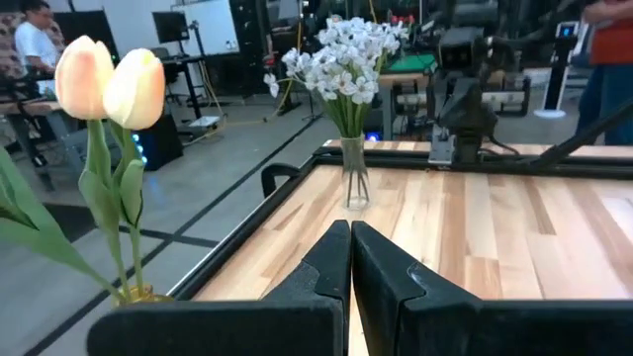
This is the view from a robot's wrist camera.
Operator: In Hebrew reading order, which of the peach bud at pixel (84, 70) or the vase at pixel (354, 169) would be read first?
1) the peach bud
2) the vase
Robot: 2
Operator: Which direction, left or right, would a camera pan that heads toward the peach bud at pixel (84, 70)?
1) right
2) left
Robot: 2
